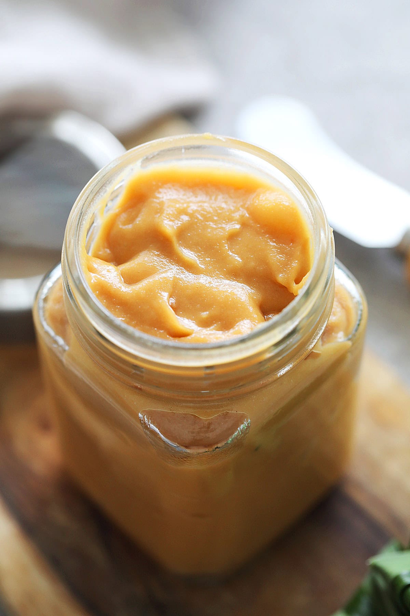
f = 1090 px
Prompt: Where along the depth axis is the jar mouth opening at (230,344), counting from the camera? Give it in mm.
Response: 217 millimetres

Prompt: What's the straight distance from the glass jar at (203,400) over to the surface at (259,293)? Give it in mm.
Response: 28 millimetres

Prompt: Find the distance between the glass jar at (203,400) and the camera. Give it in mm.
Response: 227 millimetres

